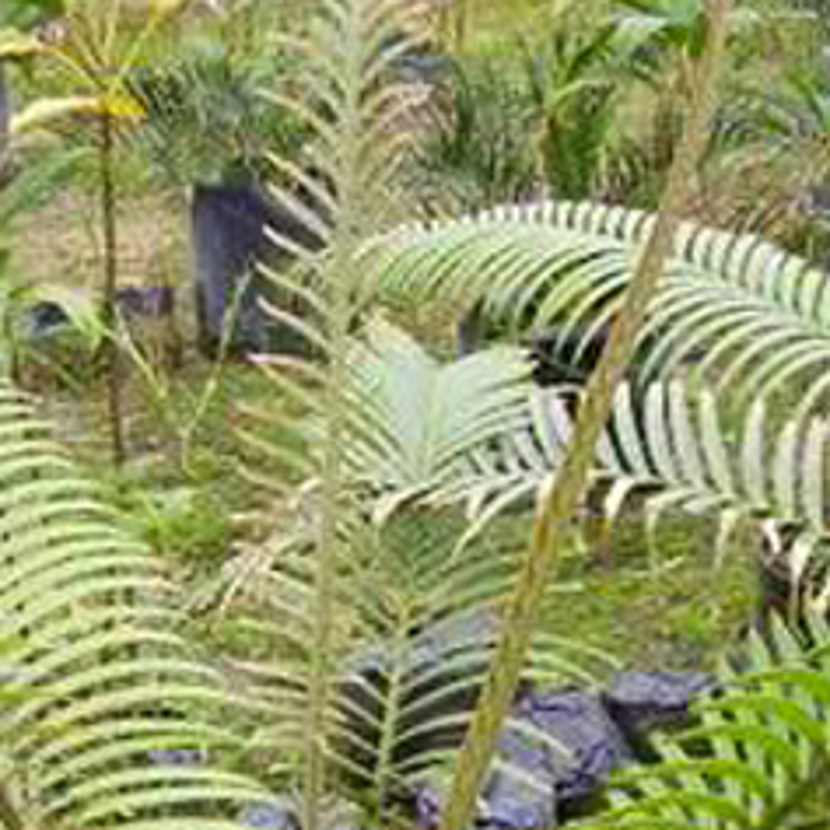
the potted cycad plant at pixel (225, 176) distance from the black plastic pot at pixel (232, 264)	0.4 ft
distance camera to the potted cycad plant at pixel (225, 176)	15.4 ft
